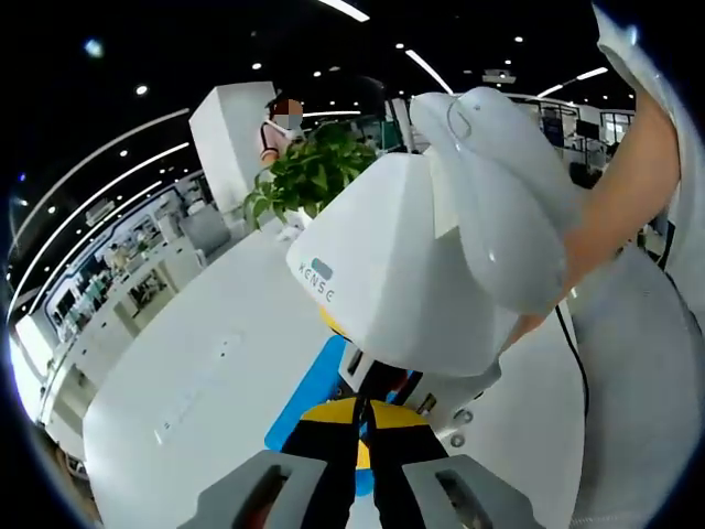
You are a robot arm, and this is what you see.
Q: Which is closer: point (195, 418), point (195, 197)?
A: The closer one is point (195, 418).
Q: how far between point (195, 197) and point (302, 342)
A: Best guess: 5232 mm.
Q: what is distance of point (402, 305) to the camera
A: About 48 mm.
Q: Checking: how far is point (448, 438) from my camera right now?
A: Roughly 204 mm.
